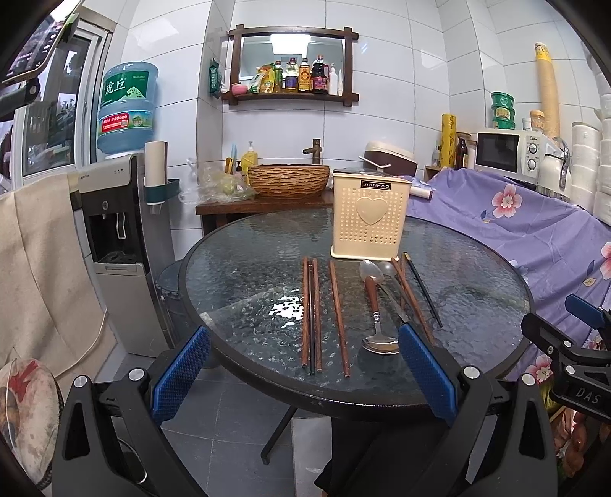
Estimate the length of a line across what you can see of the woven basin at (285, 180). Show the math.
True size ≈ 13.3 cm
Edges: (288, 164), (288, 196)
Apparent size = 196 - 164 = 32 px
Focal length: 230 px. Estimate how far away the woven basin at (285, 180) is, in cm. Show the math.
Distance from the camera = focal length · true size / apparent size = 230 · 13.3 / 32 = 95.6 cm
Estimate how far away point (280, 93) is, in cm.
103.6
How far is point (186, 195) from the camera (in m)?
0.893
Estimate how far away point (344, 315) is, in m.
0.291
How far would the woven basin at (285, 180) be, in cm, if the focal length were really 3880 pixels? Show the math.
Distance from the camera = focal length · true size / apparent size = 3880 · 13.3 / 32 = 1612.6 cm
